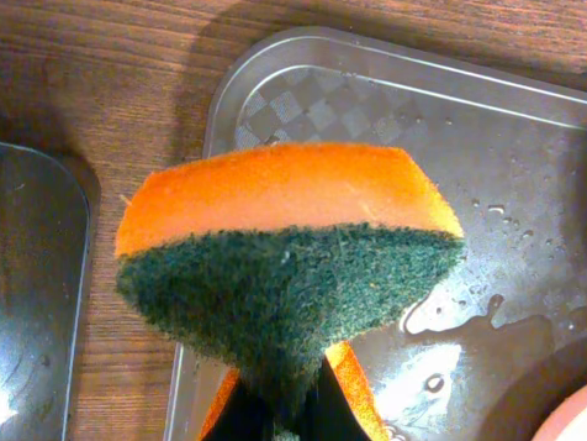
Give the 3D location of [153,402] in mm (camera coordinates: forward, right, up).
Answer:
(230, -81, -105)

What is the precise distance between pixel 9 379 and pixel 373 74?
0.248 metres

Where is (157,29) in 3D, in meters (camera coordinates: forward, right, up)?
(0.180, -0.062, 0.086)

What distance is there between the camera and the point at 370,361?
0.244 metres

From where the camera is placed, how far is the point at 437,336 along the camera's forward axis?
0.247m

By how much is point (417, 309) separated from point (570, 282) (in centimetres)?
10.2

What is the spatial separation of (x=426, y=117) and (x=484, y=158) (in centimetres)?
4.2

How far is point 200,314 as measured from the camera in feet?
0.223

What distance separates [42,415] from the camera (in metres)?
0.219

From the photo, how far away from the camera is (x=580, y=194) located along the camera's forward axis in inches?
9.23

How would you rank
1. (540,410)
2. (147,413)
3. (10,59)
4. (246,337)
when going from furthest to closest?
(540,410)
(147,413)
(10,59)
(246,337)

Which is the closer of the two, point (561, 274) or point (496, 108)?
point (496, 108)

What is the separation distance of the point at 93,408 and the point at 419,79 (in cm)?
25.3

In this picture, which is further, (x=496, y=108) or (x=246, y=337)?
(x=496, y=108)

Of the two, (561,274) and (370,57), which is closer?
(370,57)

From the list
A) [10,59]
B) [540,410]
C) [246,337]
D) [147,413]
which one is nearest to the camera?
[246,337]

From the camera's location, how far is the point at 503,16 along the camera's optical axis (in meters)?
0.201

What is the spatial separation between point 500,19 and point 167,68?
166 millimetres

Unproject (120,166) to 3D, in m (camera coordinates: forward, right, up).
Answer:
(0.193, -0.084, 0.026)

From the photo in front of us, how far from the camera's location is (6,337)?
0.671 feet

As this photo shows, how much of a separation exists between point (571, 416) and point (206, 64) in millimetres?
317

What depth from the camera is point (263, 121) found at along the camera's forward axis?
0.197m

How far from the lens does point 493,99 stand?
0.211 metres
